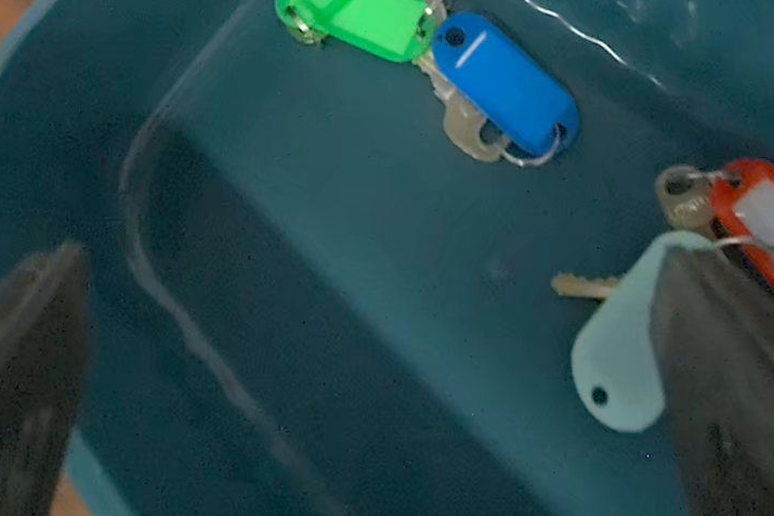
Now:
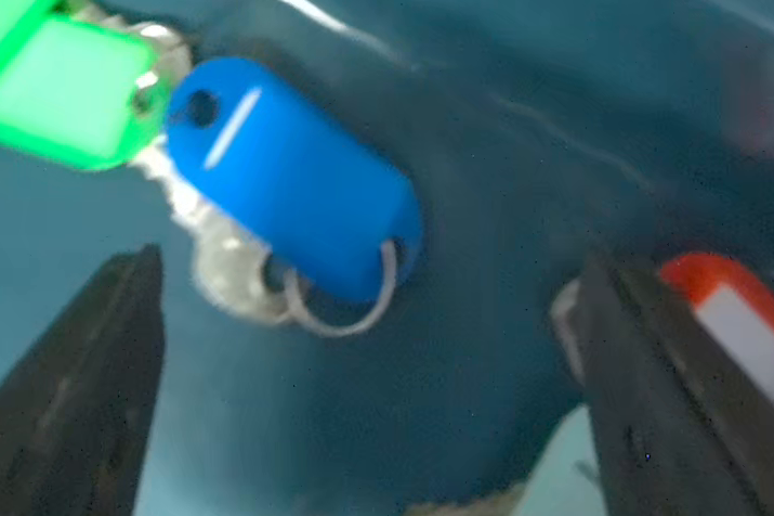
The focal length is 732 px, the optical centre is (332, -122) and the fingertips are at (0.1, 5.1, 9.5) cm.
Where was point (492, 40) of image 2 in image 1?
[632, 21]
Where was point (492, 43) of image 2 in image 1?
[632, 23]
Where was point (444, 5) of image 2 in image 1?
out of view
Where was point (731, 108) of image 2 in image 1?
out of view
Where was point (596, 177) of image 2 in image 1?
[691, 113]
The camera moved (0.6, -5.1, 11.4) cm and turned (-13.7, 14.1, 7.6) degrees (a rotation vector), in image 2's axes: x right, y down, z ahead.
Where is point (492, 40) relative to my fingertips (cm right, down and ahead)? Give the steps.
Same point in image 1: (632, 21)
Lens distortion: small
Corrected for the turn = (632, 21) rotated by (13.7, -14.1, -7.6) degrees = (438, -186)
Parallax in y = -186 - 40 = -226 px
Pixels from centre = -186 - (-122) = -64 px
Depth = (focal length * move down - pixels from centre * move ahead) / parallax = (732 * (-5.1) - (-64) * 11.4) / (-226) = (-3733.2 - (-729.6)) / (-226) = -3003.6 / (-226) = 13.3 cm
Right of the camera = (x - centre x) * depth / focal length = (492 - 332) * 13.3 / 732 = 2.9 cm
Down from the camera = (y - centre y) * depth / focal length = (40 - (-122)) * 13.3 / 732 = 2.9 cm
Offset = (right, down, depth) - fingertips = (2.9, 2.9, 13.3) - (0.1, 5.1, 9.5) = (2.8, -2.2, 3.8) cm
Would the fingertips close on that exact spot? no
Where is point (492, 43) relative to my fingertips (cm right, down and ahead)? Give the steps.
Same point in image 1: (632, 23)
Lens distortion: small
Corrected for the turn = (632, 23) rotated by (13.7, -14.1, -7.6) degrees = (439, -184)
Parallax in y = -184 - 43 = -227 px
Pixels from centre = -184 - (-122) = -62 px
Depth = (focal length * move down - pixels from centre * move ahead) / parallax = (732 * (-5.1) - (-62) * 11.4) / (-227) = (-3733.2 - (-706.8)) / (-227) = -3026.4 / (-227) = 13.3 cm
Right of the camera: about 2.9 cm
Down from the camera: about 2.8 cm
Offset = (right, down, depth) - fingertips = (2.9, 2.8, 13.3) - (0.1, 5.1, 9.5) = (2.8, -2.3, 3.8) cm
Would the fingertips close on that exact spot? no
